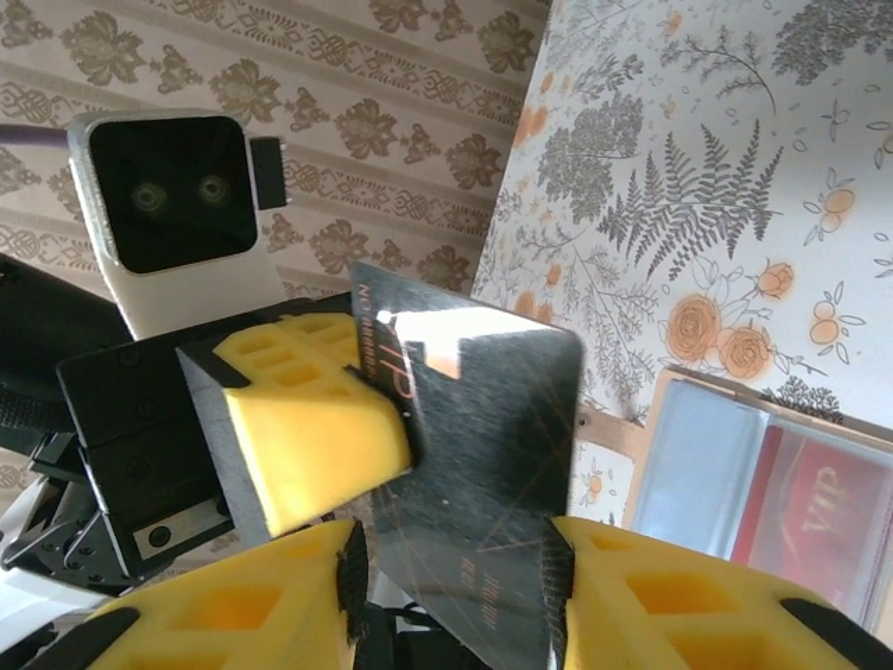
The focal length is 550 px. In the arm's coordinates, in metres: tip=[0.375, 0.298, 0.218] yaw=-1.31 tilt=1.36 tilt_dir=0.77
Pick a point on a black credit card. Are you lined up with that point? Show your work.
Black credit card: pixel (475, 447)
Spot straight below the gripper: (505, 546)
Gap right in the picture ≈ 0.008 m, after correcting for the viewing angle (in raw pixels, the point is left of the landing spot)
Gap up in the picture ≈ 0.014 m
Picture right, in the arm's axes = (cos(yaw), sin(yaw)) = (cos(-1.31), sin(-1.31)) = (0.258, -0.966)
Picture up, in the arm's axes = (-sin(yaw), cos(yaw)) = (0.966, 0.258)
Move = gap right * picture right + gap up * picture up = 0.008 * (0.258, -0.966) + 0.014 * (0.966, 0.258) = (0.016, -0.004) m
Goal = tip + move = (0.375, 0.298) + (0.016, -0.004) = (0.391, 0.294) m
Length of the move = sqrt(0.016^2 + (-0.004)^2) = 0.016 m
Lined up (within 0.02 m)? 0.016 < 0.02, so yes
